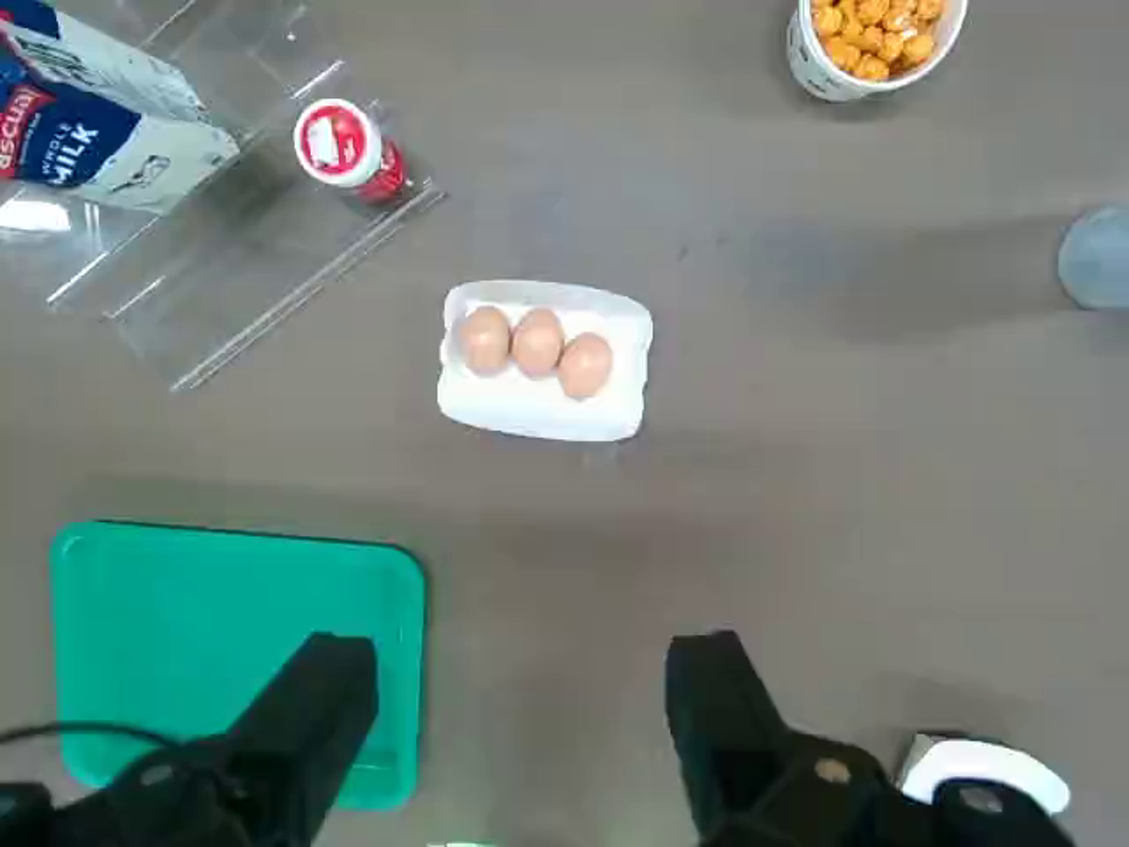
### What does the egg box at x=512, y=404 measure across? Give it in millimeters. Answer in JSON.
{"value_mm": 172}

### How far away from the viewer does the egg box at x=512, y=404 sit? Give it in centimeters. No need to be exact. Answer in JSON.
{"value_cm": 58}

